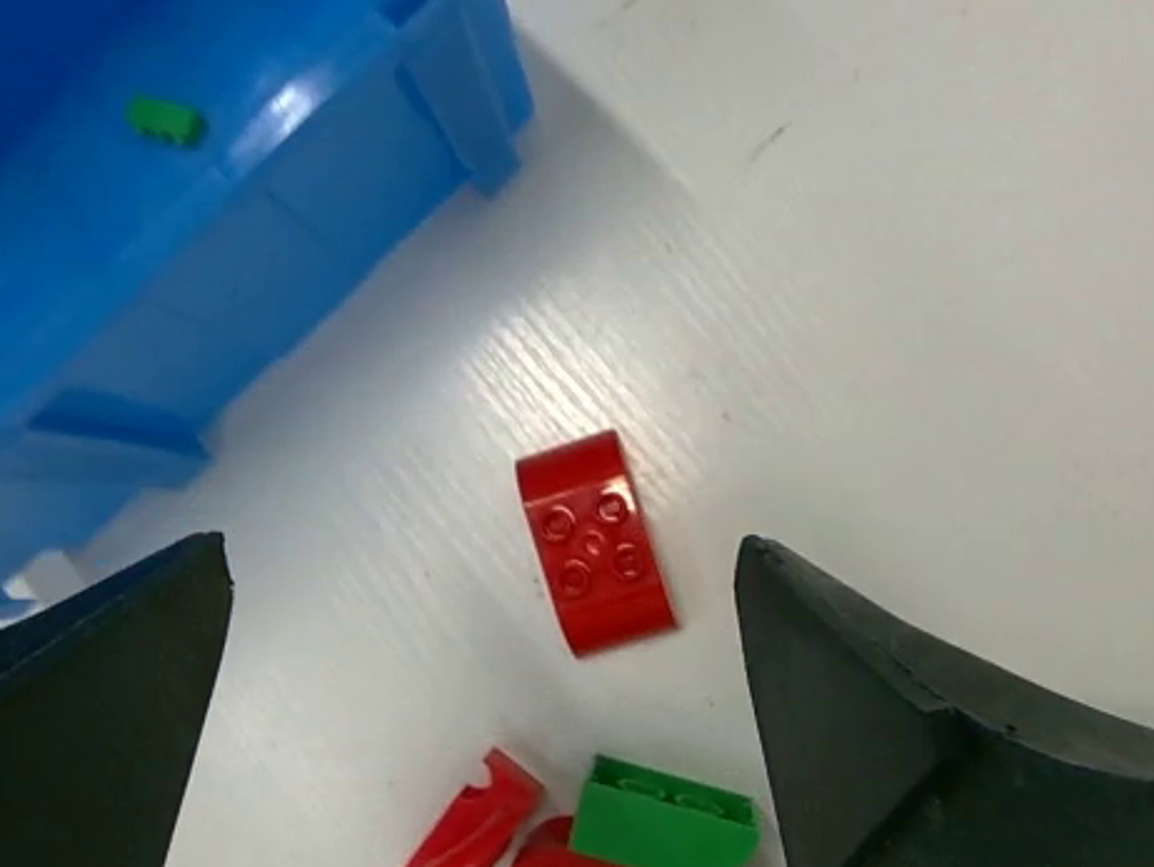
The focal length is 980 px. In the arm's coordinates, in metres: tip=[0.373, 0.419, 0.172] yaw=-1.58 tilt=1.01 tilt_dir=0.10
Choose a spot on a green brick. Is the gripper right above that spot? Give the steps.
Green brick: at (675, 828)
Going straight down, the gripper lands at: (573, 562)
Offset right in the image ≈ 0.028 m
Offset up in the image ≈ -0.069 m
Image right, in the arm's axes = (cos(yaw), sin(yaw)) = (cos(-1.58), sin(-1.58)) = (-0.009, -1.000)
Image up, in the arm's axes = (-sin(yaw), cos(yaw)) = (1.000, -0.009)
Move = offset right × image right + offset up × image up = 0.028 × (-0.009, -1.000) + (-0.069) × (1.000, -0.009) = (-0.069, -0.027) m
Target = tip + move = (0.373, 0.419) + (-0.069, -0.027) = (0.304, 0.392) m
Distance to move = √((-0.069)² + (-0.027)²) = 0.074 m
Lined up (within 0.02 m)? 0.074 ≥ 0.02, so no
